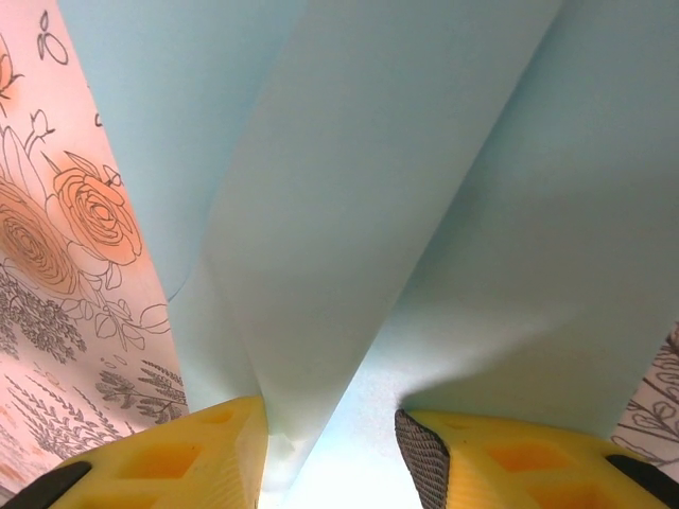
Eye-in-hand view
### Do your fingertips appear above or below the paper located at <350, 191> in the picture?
below

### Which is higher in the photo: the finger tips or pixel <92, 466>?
the finger tips

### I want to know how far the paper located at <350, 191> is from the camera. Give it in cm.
6.2 centimeters

